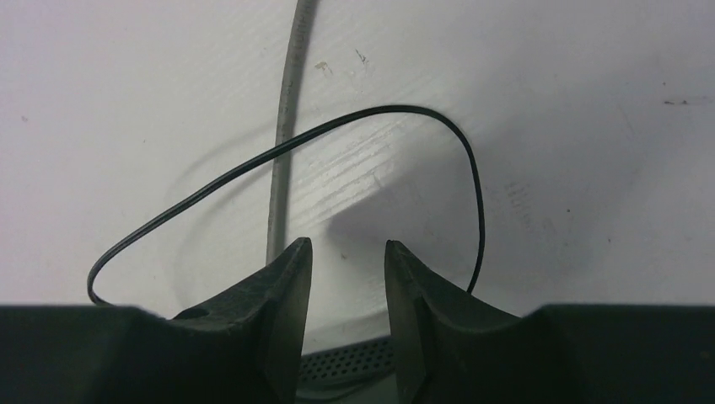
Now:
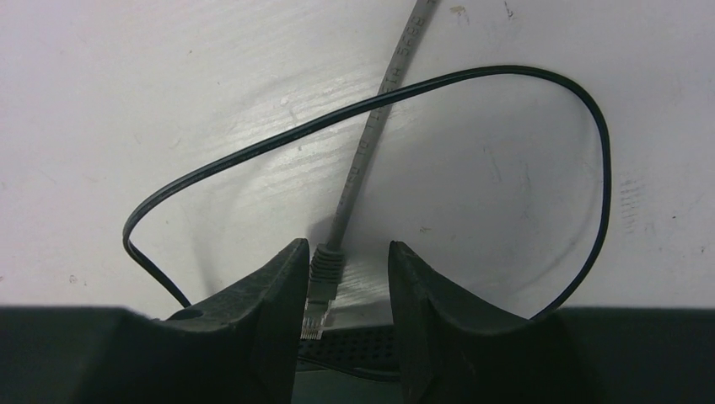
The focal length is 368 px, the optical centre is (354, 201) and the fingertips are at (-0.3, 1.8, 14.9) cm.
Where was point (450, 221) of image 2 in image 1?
[364, 246]
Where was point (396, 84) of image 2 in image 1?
[288, 136]
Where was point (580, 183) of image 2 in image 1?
[466, 194]
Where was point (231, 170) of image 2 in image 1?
[188, 226]
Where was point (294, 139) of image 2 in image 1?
[226, 182]
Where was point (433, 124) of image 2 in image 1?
[328, 163]
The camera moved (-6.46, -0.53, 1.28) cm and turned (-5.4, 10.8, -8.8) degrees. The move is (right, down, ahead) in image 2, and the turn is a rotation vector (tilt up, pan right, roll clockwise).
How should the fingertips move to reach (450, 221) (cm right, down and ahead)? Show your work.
Same point in image 1: (364, 246)
Lens distortion: small
With the camera's turn undone = (364, 246) rotated by (5.4, -10.8, 8.8) degrees = (290, 207)
Shift in x = 290 - 450 = -160 px
Pixels from centre = 290 - 354 = -64 px
Depth = (focal length * move right - pixels from centre * move ahead) / shift = (368 * (-6.46) - (-64) * 1.28) / (-160) = (-2377.28 - (-81.92)) / (-160) = -2295.36 / (-160) = 14.3 cm
Right of the camera = (x - centre x) * depth / focal length = (450 - 354) * 14.3 / 368 = 3.7 cm
Down from the camera = (y - centre y) * depth / focal length = (221 - 201) * 14.3 / 368 = 0.8 cm
Offset = (right, down, depth) - fingertips = (3.7, 0.8, 14.3) - (-0.3, 1.8, 14.9) = (4.0, -1.0, -0.6) cm
Is that point where the fingertips would close? maybe
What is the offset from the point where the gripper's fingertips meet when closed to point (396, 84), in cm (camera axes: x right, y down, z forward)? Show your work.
Same point in image 1: (288, 136)
Lens distortion: small
With the camera's turn undone = (288, 136) rotated by (5.4, -10.8, 8.8) degrees = (225, 79)
Shift in x = 225 - 396 = -171 px
Pixels from centre = 225 - 354 = -129 px
Depth = (focal length * move right - pixels from centre * move ahead) / shift = (368 * (-6.46) - (-129) * 1.28) / (-171) = (-2377.28 - (-165.12)) / (-171) = -2212.16 / (-171) = 12.9 cm
Right of the camera = (x - centre x) * depth / focal length = (396 - 354) * 12.9 / 368 = 1.5 cm
Down from the camera = (y - centre y) * depth / focal length = (84 - 201) * 12.9 / 368 = -4.1 cm
Offset = (right, down, depth) - fingertips = (1.5, -4.1, 12.9) - (-0.3, 1.8, 14.9) = (1.8, -5.9, -2.0) cm
Is that point where the fingertips would close? no
